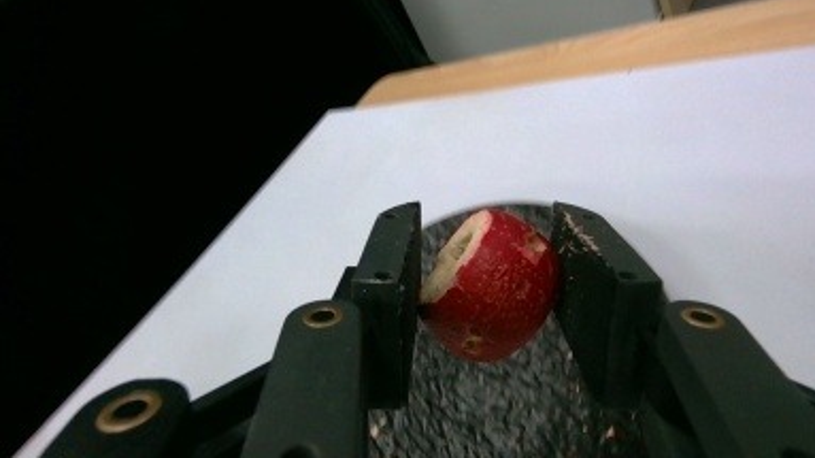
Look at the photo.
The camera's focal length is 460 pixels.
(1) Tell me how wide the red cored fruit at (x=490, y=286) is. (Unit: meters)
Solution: 0.024 m
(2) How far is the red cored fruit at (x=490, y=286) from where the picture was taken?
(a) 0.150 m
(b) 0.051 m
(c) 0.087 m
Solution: (c) 0.087 m
